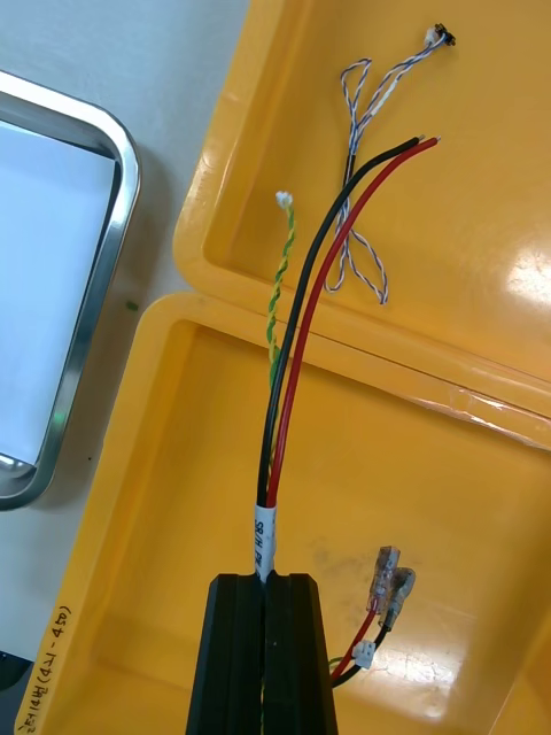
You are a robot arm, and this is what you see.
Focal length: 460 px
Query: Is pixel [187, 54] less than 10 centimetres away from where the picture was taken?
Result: Nope
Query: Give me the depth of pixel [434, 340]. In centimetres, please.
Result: Roughly 29.4 centimetres
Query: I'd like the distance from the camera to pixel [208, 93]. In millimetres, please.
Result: Roughly 279 millimetres
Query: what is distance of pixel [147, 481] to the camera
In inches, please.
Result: Roughly 12.4 inches
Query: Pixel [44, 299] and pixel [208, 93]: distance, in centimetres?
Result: Roughly 16.8 centimetres
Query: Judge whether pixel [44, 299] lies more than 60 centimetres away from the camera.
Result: Nope
